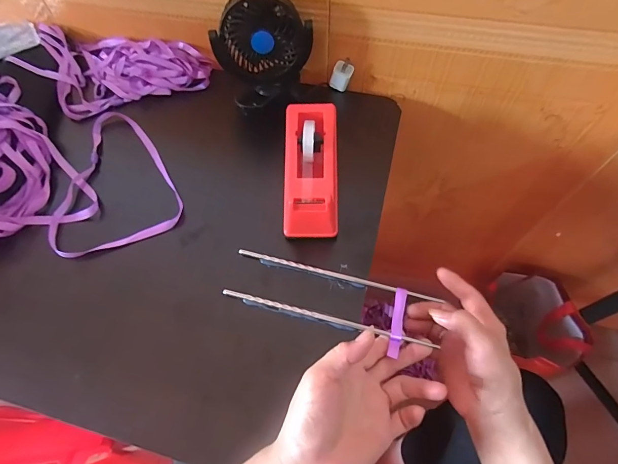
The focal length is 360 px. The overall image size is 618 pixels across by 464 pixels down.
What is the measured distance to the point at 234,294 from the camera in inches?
14.81

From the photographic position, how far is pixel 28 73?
0.537 meters

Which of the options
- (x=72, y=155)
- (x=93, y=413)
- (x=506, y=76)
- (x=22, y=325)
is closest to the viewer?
(x=93, y=413)

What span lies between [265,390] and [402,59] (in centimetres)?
46.3

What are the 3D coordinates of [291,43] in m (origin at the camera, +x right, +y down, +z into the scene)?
(-0.022, -0.243, 0.460)

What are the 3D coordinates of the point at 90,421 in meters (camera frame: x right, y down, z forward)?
(-0.206, 0.179, 0.337)

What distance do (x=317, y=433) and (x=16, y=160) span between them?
1.589 ft

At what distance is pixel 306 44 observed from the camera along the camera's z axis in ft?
1.528

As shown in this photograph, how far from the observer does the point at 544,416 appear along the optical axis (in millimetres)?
552

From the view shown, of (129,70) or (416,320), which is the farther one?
(129,70)

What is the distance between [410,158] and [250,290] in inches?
17.23

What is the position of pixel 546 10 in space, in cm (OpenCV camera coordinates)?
(27.4, -25.5, 41.4)

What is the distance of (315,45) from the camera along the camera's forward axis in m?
0.513

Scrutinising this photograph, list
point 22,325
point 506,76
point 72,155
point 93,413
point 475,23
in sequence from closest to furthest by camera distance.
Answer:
point 93,413
point 22,325
point 475,23
point 506,76
point 72,155

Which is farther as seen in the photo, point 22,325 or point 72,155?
point 72,155

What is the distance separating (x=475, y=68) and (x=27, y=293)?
24.91 inches

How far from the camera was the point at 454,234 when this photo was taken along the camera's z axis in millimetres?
829

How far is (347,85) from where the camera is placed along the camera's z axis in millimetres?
554

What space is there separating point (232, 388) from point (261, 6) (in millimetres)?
436

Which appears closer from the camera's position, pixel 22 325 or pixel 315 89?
pixel 22 325

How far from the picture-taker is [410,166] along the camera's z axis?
68.8 cm

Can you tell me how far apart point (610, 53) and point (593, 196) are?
0.297 metres

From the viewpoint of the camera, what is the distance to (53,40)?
0.583 meters
